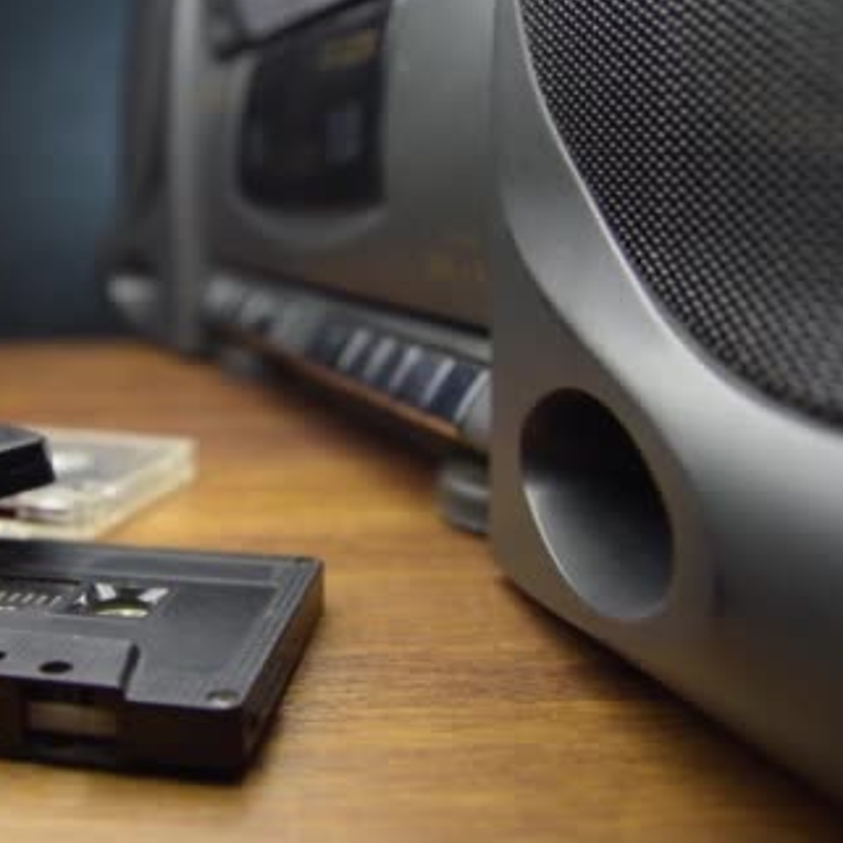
Depth of the row of buttons at (x=355, y=350) from the viewer?
A. 36.0cm B. 227.9cm C. 66.6cm D. 123.2cm
-> A
